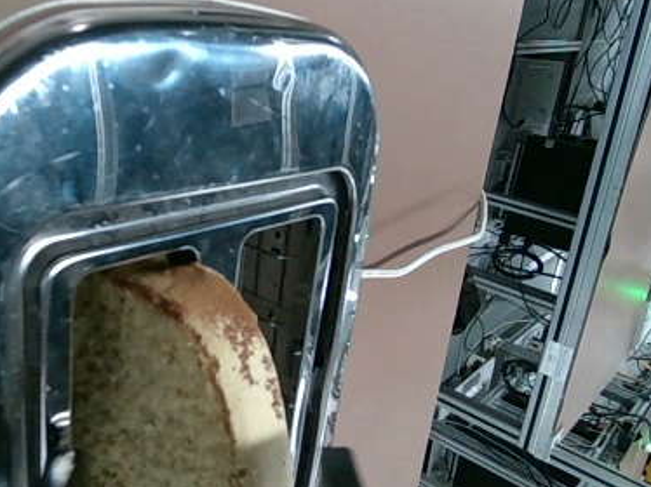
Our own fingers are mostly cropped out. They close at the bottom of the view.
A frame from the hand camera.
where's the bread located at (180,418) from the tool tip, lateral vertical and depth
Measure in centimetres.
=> left by 0.4, then up by 2.0, then back by 1.1
